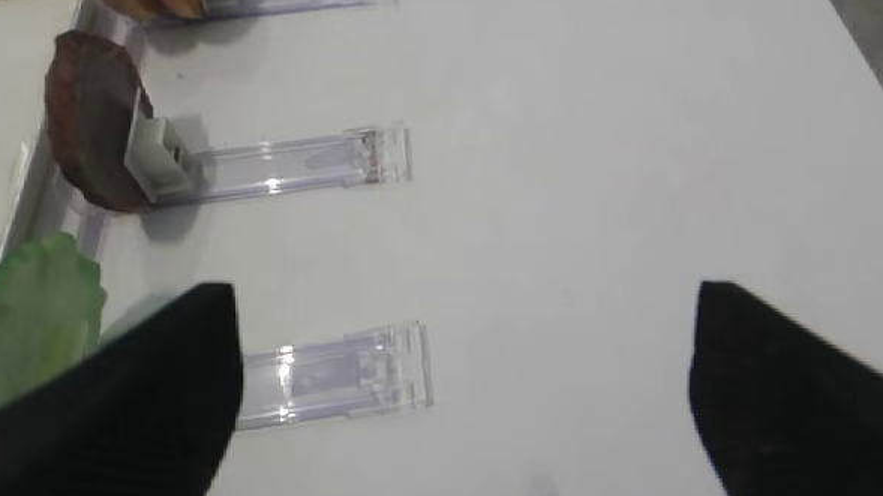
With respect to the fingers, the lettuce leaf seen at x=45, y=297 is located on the left.
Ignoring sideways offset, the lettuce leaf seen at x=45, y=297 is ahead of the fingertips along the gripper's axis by 5.5 in.
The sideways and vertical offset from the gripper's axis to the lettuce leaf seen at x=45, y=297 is 6.2 in to the left and 3.0 in down.
